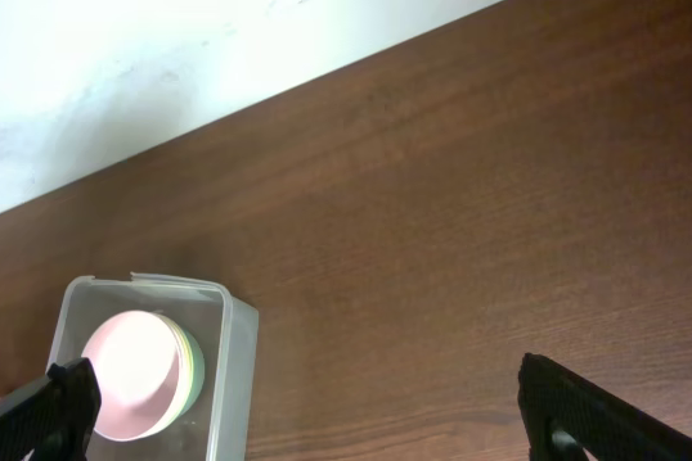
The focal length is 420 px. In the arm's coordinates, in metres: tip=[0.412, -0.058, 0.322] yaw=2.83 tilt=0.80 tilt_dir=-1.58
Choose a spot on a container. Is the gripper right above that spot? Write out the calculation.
Container: at (227, 347)
Spot straight below the gripper: (400, 375)
Offset right in the picture ≈ -0.141 m
Offset up in the picture ≈ 0.022 m
Picture right, in the arm's axes = (cos(yaw), sin(yaw)) = (cos(2.83), sin(2.83)) = (-0.952, 0.307)
Picture up, in the arm's axes = (-sin(yaw), cos(yaw)) = (-0.307, -0.952)
Move = offset right × picture right + offset up × picture up = -0.141 × (-0.952, 0.307) + 0.022 × (-0.307, -0.952) = (0.127, -0.064) m
Target = tip + move = (0.412, -0.058) + (0.127, -0.064) = (0.539, -0.122) m
Length of the move = √(0.127² + (-0.064)²) = 0.142 m
Lined up (within 0.02 m)? 0.142 ≥ 0.02, so no
